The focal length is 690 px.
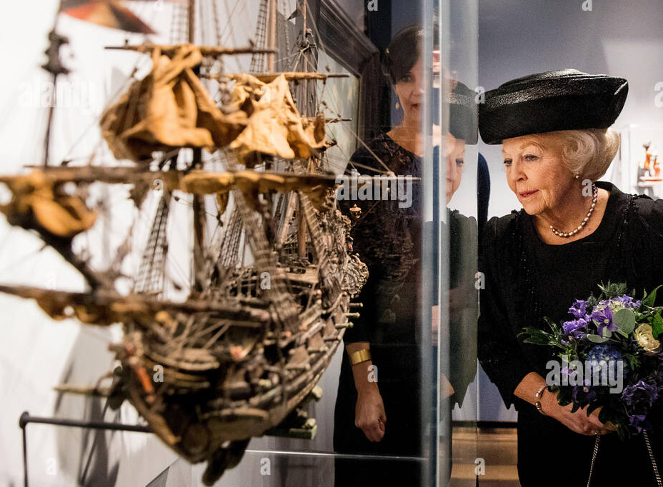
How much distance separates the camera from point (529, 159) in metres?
2.67

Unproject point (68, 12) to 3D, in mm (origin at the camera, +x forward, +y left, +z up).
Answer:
(1689, 634, 561)

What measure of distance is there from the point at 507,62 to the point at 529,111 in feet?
0.73

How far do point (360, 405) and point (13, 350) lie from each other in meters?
1.20

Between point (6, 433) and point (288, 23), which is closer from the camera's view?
point (6, 433)

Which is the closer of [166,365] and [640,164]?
[166,365]

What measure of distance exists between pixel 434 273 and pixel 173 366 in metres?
1.34

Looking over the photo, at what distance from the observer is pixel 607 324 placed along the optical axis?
7.80 ft

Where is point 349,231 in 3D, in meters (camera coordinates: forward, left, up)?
(2.42, -0.06, 0.04)

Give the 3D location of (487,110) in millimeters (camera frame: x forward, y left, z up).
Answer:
(2711, -627, 535)

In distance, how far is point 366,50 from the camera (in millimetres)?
2431

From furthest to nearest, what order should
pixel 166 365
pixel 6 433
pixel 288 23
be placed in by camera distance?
1. pixel 288 23
2. pixel 6 433
3. pixel 166 365

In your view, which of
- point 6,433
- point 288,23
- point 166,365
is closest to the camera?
point 166,365

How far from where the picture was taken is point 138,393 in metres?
1.45

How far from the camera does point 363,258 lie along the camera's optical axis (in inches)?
96.1

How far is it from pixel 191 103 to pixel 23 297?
55 cm

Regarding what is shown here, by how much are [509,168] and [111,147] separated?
5.44 feet

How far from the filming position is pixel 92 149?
1.85m

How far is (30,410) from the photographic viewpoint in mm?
1808

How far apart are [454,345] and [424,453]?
16.4 inches

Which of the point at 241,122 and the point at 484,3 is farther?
the point at 484,3

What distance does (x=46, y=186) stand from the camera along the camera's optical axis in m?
1.45

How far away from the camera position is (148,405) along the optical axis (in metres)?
1.45
